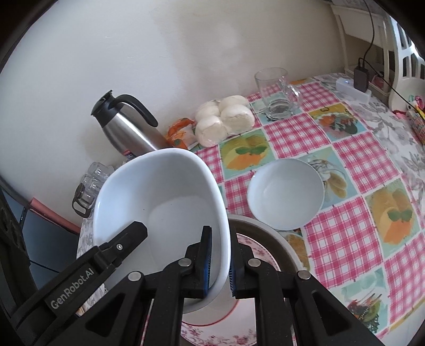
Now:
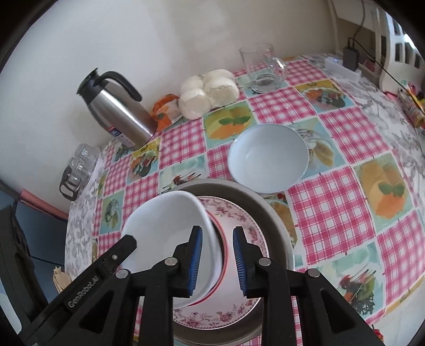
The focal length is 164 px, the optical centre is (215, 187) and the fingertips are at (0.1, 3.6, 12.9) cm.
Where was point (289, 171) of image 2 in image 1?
[306, 207]
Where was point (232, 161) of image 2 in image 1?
[251, 196]
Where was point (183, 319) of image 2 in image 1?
[201, 342]
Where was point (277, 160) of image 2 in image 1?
[293, 195]
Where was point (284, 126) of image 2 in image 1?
[300, 160]
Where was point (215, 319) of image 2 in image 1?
[232, 342]
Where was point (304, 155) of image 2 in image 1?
[320, 190]
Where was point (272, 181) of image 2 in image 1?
[291, 217]
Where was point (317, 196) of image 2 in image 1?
[330, 227]
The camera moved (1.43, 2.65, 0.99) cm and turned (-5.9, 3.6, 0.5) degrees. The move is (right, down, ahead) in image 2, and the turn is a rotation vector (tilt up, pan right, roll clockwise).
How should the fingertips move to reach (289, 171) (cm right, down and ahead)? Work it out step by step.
Same point in image 1: (306, 207)
Lens distortion: too large to triangulate
Depth ≈ 21.2 cm
Right of the camera ≈ 10.4 cm
Down from the camera ≈ -2.2 cm
From the fingertips = (right, down, depth) - fingertips = (10.4, -2.2, 21.2) - (0.1, 3.6, 12.9) = (10.3, -5.8, 8.3) cm
Would closing now pinch that exact spot? no
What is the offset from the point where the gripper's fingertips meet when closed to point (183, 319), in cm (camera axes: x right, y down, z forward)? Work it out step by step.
Same point in image 1: (201, 342)
Lens distortion: too large to triangulate
Depth ≈ 15.7 cm
Right of the camera ≈ -4.1 cm
Down from the camera ≈ 16.9 cm
From the fingertips = (right, down, depth) - fingertips = (-4.1, 16.9, 15.7) - (0.1, 3.6, 12.9) = (-4.2, 13.3, 2.8) cm
Would closing now pinch that exact spot? no
